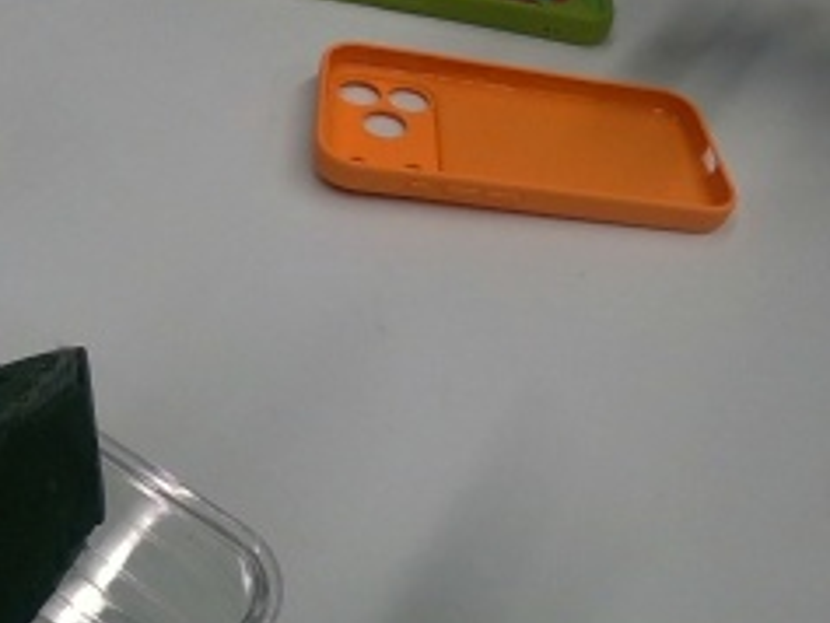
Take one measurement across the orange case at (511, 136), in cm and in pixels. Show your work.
True size ≈ 15.5 cm
Endpoints: (319, 112), (718, 163)
Apparent size = √((718 - 319)² + (163 - 112)²) = 402 px
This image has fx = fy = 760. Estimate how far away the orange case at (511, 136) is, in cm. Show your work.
Distance from the camera = focal length × true size / apparent size = 760 × 15.5 / 402 = 29.3 cm
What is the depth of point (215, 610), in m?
0.17
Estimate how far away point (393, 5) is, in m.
0.34
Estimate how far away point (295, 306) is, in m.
0.23
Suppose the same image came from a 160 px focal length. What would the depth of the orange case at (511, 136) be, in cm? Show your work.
Distance from the camera = focal length × true size / apparent size = 160 × 15.5 / 402 = 6.2 cm
